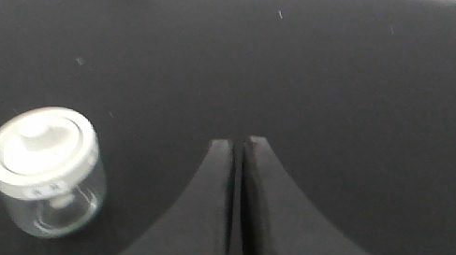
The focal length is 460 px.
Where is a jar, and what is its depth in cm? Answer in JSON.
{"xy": [44, 171], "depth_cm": 34.3}
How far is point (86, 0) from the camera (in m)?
0.694
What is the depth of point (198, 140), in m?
0.473
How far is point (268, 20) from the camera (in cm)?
65.5
